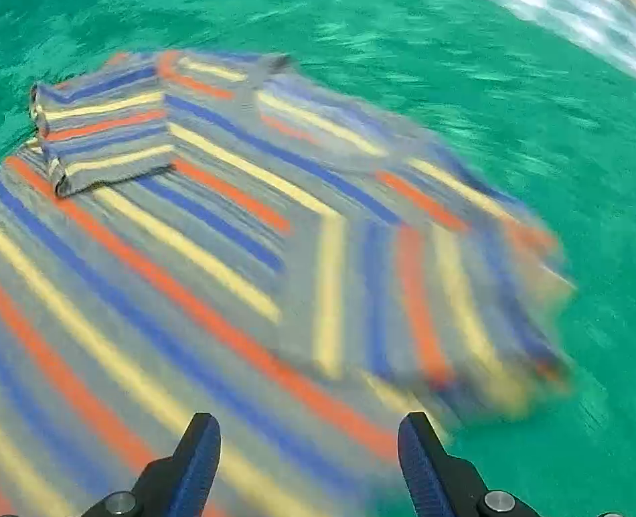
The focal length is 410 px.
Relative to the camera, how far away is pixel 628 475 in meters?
0.182

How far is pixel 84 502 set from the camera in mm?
153

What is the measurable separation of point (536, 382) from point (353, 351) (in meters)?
0.119

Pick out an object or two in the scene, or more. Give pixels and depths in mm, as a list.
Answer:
- shirt [140, 272]: 234 mm

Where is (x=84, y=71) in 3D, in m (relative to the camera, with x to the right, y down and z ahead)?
(-0.257, -0.221, 0.377)

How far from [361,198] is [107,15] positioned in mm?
510

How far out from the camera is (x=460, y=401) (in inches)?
8.27

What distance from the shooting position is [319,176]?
0.299m

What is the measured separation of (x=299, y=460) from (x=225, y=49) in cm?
41.4

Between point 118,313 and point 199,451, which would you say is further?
point 118,313

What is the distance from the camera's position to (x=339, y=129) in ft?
1.087

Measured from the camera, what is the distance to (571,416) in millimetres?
209

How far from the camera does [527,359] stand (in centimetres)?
22.7

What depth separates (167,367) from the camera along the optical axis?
0.664 ft

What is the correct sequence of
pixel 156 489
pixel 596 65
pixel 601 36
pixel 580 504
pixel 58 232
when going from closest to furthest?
pixel 156 489, pixel 580 504, pixel 58 232, pixel 596 65, pixel 601 36

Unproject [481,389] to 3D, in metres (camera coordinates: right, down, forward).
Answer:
(0.095, 0.073, 0.215)

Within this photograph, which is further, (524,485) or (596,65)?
(596,65)

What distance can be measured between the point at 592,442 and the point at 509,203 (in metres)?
0.192
